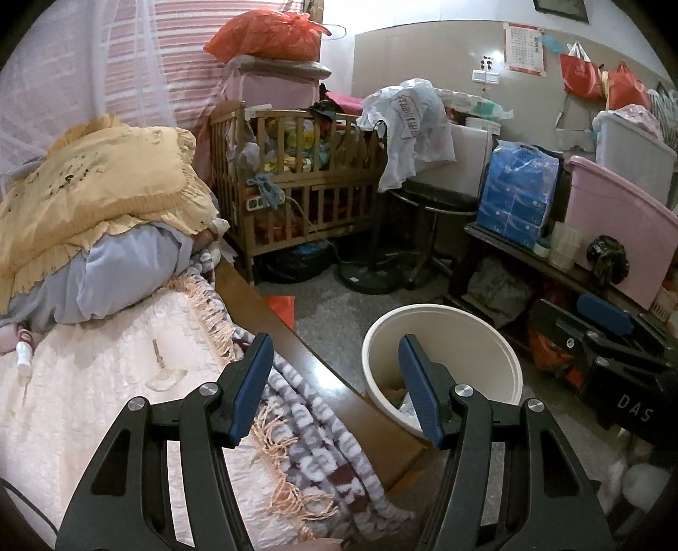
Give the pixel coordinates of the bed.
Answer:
[105,407]

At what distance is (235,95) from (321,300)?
1.066 m

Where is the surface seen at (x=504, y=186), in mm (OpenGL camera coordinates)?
(636, 340, -792)

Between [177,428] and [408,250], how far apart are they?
154.1 cm

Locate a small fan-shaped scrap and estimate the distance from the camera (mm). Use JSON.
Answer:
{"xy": [166, 374], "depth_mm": 289}

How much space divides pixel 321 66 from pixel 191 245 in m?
1.204

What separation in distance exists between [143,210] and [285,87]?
3.509 ft

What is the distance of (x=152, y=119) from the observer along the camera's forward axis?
0.544 metres

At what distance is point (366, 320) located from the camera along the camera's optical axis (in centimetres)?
110.4

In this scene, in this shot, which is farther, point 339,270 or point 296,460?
point 339,270

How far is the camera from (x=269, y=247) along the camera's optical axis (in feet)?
3.744

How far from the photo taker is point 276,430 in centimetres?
23.9

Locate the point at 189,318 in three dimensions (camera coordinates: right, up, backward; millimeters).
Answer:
(-236, -66, -371)

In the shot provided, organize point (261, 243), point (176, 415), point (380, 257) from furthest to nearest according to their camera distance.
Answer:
point (380, 257) → point (261, 243) → point (176, 415)

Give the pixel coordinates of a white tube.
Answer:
(23,356)

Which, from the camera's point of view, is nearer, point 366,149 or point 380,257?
point 366,149

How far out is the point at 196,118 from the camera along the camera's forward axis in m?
1.156

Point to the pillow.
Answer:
(98, 187)

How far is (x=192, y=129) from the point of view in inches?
46.02

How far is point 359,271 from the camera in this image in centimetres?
136.2

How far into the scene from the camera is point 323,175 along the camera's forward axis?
1138 millimetres
